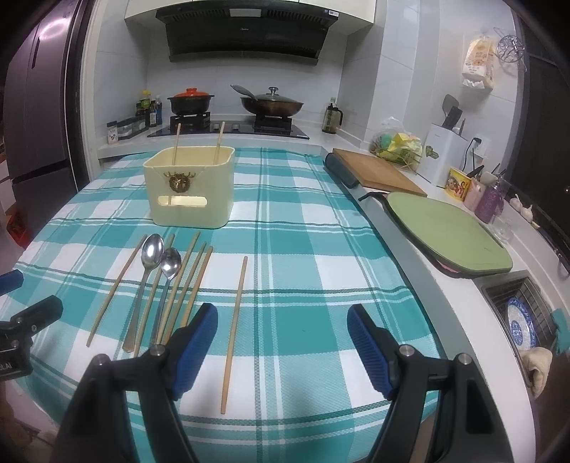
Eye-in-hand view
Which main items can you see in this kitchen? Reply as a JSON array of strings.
["chopsticks", "spoons", "cream-colored container", "checked tablecloth", "pot", "wok", "stove", "range hood", "wooden board", "green oval board", "robot grippers"]

camera to point (215, 242) distance pls
About 36.2 centimeters

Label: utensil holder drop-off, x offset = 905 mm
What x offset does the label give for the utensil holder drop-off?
905 mm

What depth would a depth sensor at the camera report for the orange-lidded pot @ (190, 100)?
About 80.4 centimeters

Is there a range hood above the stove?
Yes, a dark range hood hangs above the stove.

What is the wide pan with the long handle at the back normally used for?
Frying or stir-frying food

